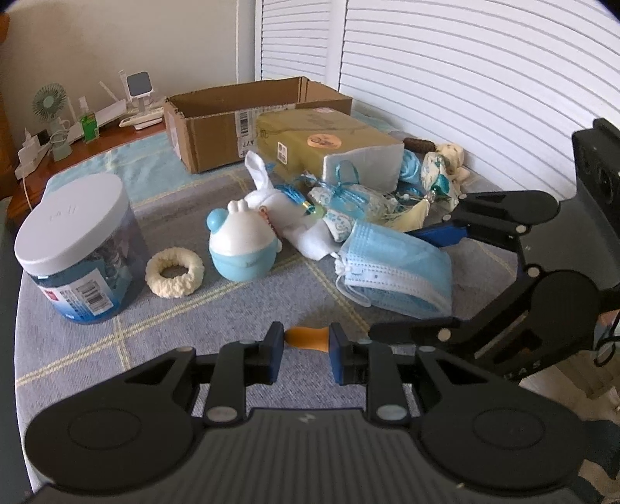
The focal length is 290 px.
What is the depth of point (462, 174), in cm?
27.8
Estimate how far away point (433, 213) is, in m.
0.266
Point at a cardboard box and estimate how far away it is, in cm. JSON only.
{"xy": [313, 140], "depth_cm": 22.6}
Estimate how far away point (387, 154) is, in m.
0.241
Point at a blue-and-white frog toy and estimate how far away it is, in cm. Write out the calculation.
Location: (244, 245)
Endpoints: (217, 208), (262, 276)
Span in pixels = √((262 − 217)² + (276 − 208)²) = 82 px
True span ≈ 5.3 cm
Distance from the camera = focal length × true span ÷ span in pixels = 290 × 5.3 ÷ 82 = 18.7 cm
